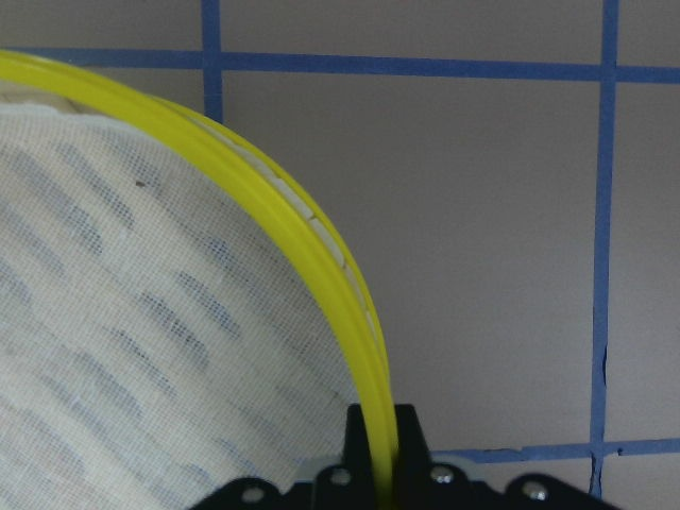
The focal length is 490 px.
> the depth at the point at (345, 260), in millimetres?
139 mm, roughly.
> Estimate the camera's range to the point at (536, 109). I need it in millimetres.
It's 293 mm away.
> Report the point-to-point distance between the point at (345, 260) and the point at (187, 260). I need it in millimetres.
51 mm or so.
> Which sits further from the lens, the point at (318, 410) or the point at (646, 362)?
I think the point at (646, 362).
